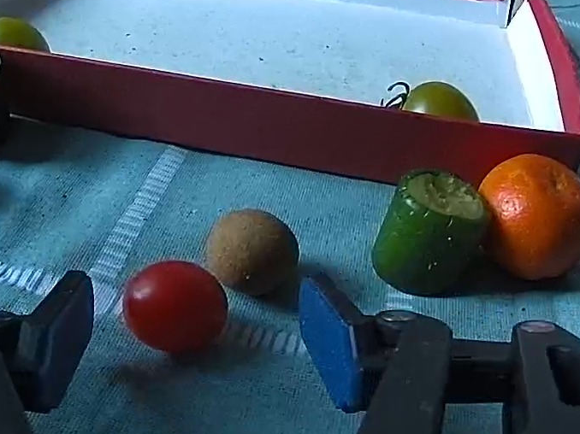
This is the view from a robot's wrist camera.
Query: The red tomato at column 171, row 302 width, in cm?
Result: About 2.6 centimetres across.
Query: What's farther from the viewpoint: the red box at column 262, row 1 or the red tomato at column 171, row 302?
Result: The red box is the more distant one.
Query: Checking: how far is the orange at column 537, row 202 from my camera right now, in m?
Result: Its depth is about 0.176 metres.
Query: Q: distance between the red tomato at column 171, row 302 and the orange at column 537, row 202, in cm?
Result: About 11.5 centimetres apart.
